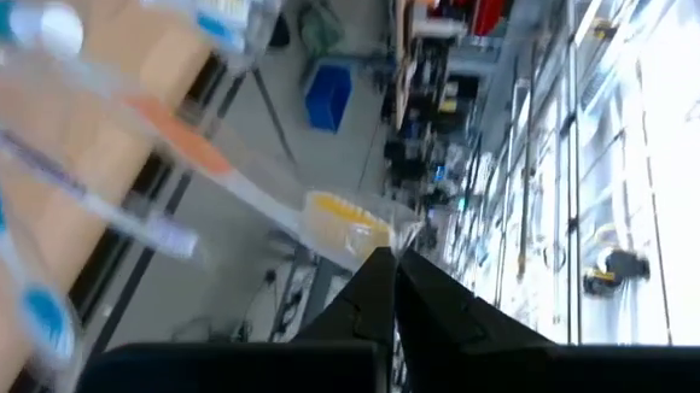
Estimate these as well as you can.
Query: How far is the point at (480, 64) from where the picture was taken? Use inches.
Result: 199.3 in, roughly.
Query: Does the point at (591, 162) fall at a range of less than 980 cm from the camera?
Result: yes
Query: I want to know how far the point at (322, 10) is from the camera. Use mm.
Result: It's roughly 2748 mm from the lens.
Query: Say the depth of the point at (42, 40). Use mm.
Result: Maybe 194 mm.
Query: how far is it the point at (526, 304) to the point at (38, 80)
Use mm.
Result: Approximately 4662 mm.
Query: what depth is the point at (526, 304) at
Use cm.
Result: Close to 422.3 cm.
